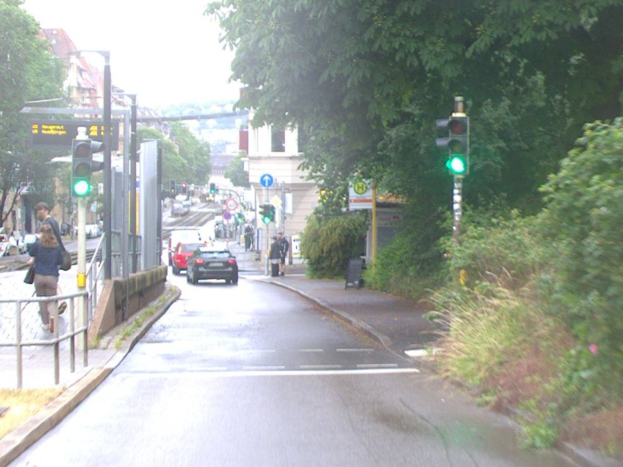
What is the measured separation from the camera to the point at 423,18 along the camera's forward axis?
103ft

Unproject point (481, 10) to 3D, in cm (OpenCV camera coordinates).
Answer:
(283, -370, 3360)

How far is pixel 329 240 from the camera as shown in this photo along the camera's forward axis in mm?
78727

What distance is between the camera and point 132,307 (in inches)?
1391

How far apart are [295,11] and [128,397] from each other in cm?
1159

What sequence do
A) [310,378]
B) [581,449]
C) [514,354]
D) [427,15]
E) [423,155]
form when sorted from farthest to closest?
[423,155] > [427,15] > [310,378] > [514,354] > [581,449]

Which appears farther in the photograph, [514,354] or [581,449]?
[514,354]

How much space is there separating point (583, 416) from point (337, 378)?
30.7 feet

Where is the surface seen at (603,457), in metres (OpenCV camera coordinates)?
(1.94, 1.48, 13.32)

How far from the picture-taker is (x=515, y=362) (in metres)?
19.4

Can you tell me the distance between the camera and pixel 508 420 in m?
17.5

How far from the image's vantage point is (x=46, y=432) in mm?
15484

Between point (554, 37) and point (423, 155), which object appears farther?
point (423, 155)

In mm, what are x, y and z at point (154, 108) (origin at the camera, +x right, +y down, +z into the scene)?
(-3575, -2807, 45747)

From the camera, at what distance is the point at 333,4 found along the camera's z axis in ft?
100

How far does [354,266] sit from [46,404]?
59.6 meters

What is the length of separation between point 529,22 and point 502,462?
15987mm

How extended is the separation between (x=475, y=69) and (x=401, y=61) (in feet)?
6.53

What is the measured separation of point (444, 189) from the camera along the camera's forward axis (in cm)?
4595

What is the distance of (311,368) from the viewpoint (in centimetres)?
2568

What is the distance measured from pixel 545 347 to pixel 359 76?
13.7 meters

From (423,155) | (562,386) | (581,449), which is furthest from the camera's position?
(423,155)

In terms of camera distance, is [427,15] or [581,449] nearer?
[581,449]
